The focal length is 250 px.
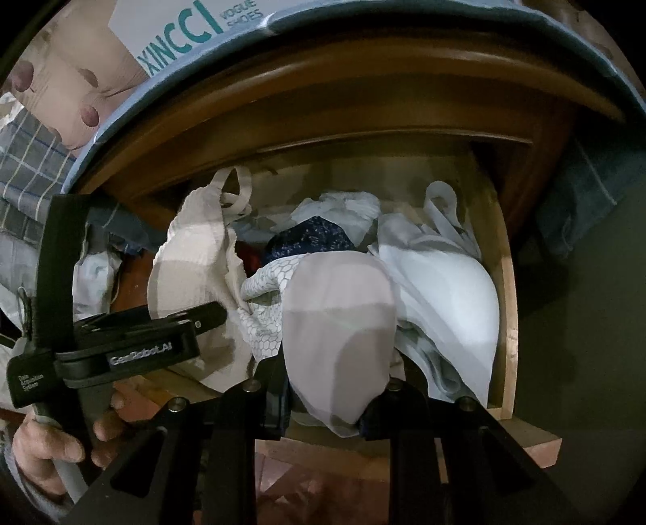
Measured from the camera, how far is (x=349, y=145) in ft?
0.890

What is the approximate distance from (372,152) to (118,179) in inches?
11.76

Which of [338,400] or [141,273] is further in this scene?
[141,273]

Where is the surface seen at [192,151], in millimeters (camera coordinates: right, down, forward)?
(-99, -94, 154)

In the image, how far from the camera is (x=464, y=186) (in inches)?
9.44

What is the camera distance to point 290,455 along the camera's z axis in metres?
0.100

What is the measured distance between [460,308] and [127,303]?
3.462 feet

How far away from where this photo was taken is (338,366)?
0.271 ft

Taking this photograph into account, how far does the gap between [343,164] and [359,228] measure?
0.126 meters

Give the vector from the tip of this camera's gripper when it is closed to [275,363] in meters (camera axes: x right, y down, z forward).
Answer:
(-0.019, -0.002, -0.037)

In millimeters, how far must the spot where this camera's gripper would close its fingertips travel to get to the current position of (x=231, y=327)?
74

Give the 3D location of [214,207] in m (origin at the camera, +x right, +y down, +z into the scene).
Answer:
(-0.089, -0.055, 0.185)

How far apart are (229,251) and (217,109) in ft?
0.363

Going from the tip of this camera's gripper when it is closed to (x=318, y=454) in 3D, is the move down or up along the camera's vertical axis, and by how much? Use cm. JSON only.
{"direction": "down", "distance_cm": 5.0}

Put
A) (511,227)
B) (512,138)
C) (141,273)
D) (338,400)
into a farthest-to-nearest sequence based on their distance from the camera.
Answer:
(141,273) > (511,227) > (512,138) > (338,400)

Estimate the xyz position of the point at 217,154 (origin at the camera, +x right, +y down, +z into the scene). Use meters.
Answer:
(-0.079, -0.090, 0.159)

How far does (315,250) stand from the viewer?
18.8 cm

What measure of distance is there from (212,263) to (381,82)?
15.9cm

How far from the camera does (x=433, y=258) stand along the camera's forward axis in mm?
162

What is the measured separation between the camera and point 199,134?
137 mm

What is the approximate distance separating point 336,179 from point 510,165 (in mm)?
208

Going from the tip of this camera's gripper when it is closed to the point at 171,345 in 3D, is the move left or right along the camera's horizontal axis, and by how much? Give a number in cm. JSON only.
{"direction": "left", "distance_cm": 8.7}

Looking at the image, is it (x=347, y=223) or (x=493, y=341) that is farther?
(x=347, y=223)

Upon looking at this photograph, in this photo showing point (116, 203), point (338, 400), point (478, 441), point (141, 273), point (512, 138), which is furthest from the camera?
point (141, 273)

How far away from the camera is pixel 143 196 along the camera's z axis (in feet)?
0.756

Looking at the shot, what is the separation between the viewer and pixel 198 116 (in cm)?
9.3

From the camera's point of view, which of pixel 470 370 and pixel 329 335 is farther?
pixel 470 370
